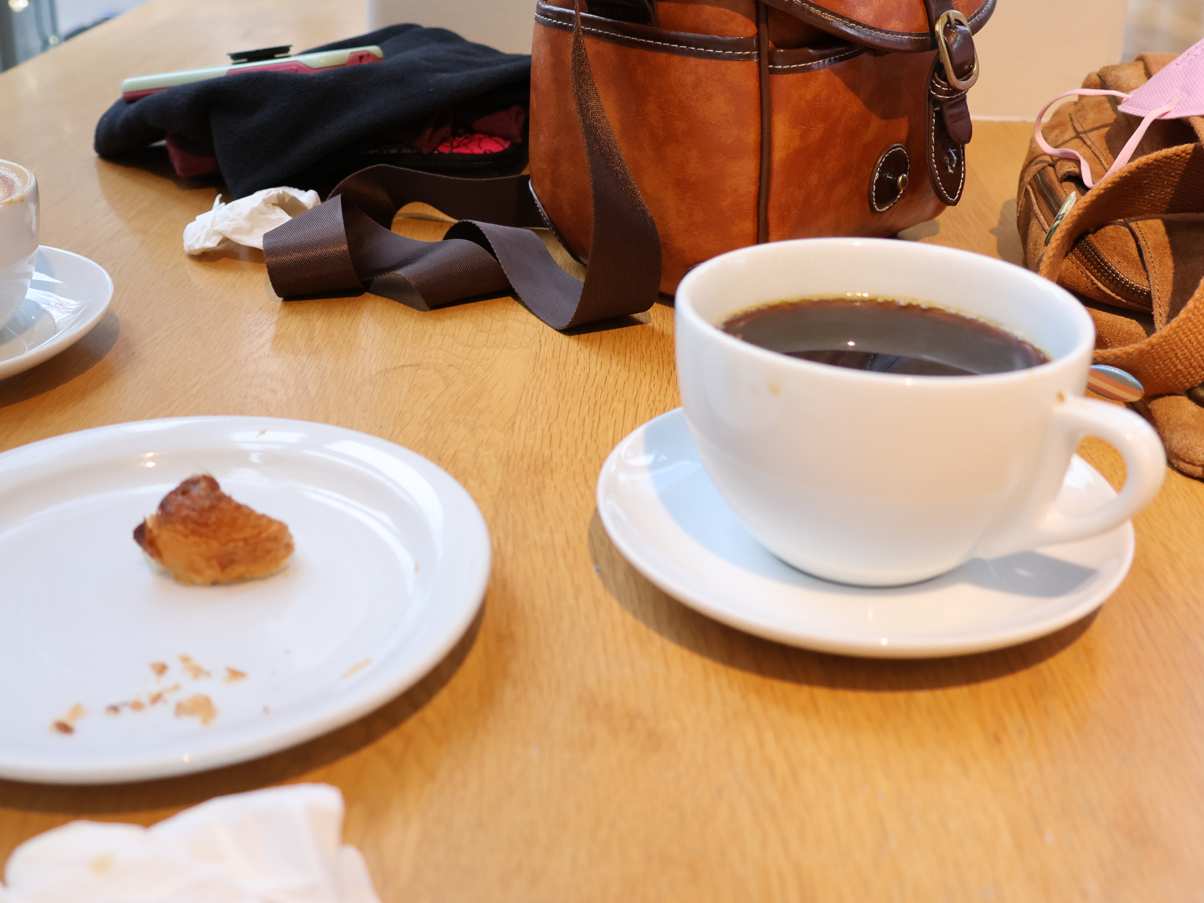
Q: I'm wondering how far the white coffee cup @ (891,426) is from the brown leather camera bag @ (706,70). Use centimetres. No need to be exact.
A: 26
Q: In this image, is the white coffee cup @ (891,426) narrower than 18 cm?
A: Yes.
Q: Give me the range from the camera to the white coffee cup @ (891,426). Use centimetres. No need to be exact.
A: 41
Q: Work out how long the white coffee cup @ (891,426) is. Use centimetres. No need to be exact.
A: 13
